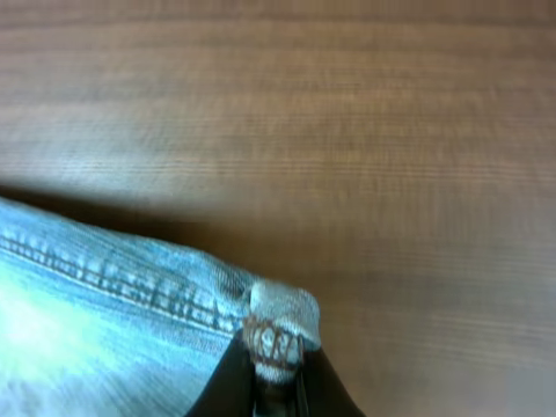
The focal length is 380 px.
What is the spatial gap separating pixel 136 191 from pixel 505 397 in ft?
0.651

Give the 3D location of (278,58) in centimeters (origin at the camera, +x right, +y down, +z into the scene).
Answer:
(0.0, -7.1, 17.7)

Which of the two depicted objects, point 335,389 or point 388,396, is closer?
point 335,389

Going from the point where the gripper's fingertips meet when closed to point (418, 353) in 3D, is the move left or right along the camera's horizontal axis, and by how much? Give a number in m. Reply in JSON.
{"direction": "right", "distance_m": 0.064}

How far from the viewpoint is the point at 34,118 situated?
20.2cm

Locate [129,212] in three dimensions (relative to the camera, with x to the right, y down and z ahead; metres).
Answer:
(-0.077, 0.002, 0.194)

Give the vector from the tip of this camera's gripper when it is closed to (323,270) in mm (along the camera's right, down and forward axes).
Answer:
(21, -5, 82)

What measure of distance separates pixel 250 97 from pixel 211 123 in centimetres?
2.3

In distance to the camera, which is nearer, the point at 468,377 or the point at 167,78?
the point at 468,377

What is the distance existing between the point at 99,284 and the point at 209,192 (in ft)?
0.214

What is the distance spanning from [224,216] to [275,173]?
0.108 ft

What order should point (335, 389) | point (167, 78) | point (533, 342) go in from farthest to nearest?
point (167, 78)
point (533, 342)
point (335, 389)

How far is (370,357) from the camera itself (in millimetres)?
174

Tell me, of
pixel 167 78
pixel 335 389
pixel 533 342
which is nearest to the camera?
pixel 335 389

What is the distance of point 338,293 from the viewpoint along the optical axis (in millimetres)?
176

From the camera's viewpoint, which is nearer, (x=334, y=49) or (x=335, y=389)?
(x=335, y=389)

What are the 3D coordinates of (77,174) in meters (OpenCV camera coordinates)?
(-0.106, -0.018, 0.199)

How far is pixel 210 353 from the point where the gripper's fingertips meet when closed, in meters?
0.083

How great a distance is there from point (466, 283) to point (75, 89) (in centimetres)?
21.5

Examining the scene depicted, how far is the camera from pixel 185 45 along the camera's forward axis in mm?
185

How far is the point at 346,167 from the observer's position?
0.173m

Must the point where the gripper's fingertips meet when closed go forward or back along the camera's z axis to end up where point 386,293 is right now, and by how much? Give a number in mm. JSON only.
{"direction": "forward", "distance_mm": 77}

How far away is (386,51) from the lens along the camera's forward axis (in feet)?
0.550

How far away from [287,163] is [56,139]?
12.6 cm

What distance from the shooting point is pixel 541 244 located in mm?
159

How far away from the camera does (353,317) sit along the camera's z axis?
0.175 metres

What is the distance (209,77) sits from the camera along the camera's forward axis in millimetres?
183
